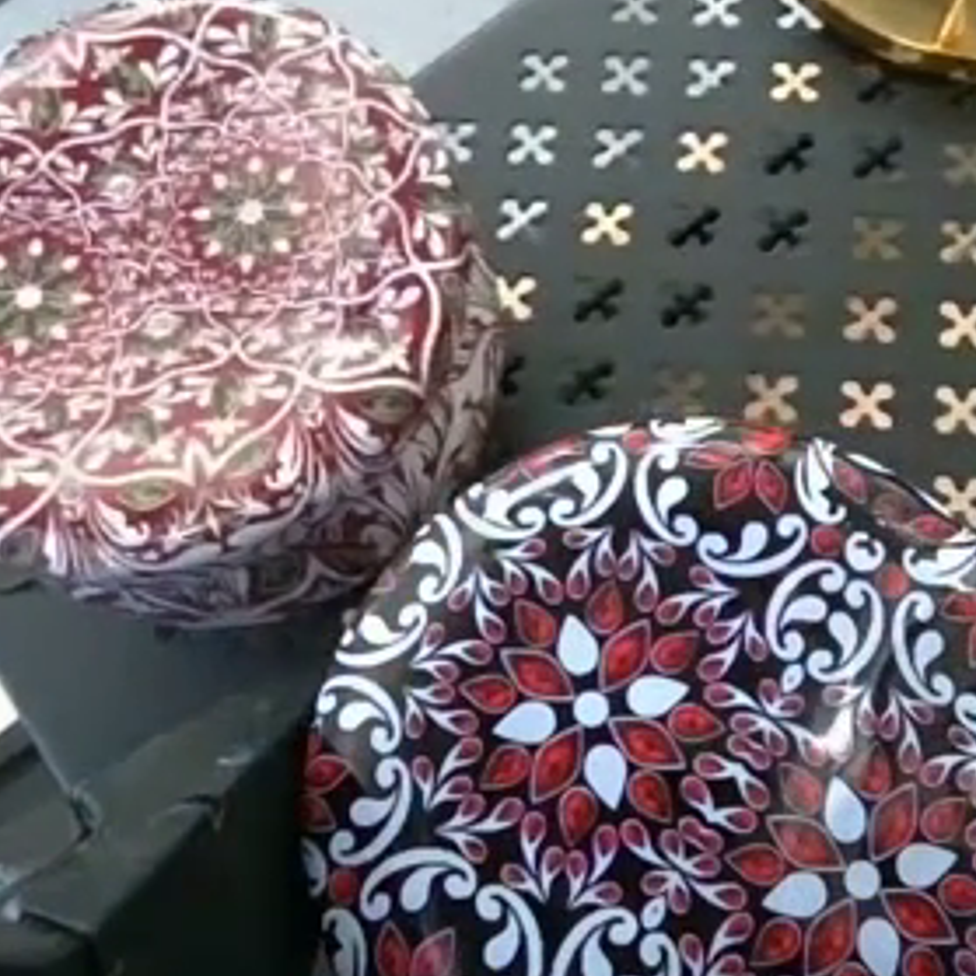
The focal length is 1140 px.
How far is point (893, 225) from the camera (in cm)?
14.0
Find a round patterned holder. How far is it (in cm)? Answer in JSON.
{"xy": [173, 355], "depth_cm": 10.2}
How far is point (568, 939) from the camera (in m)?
0.078
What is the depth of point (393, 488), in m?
0.104
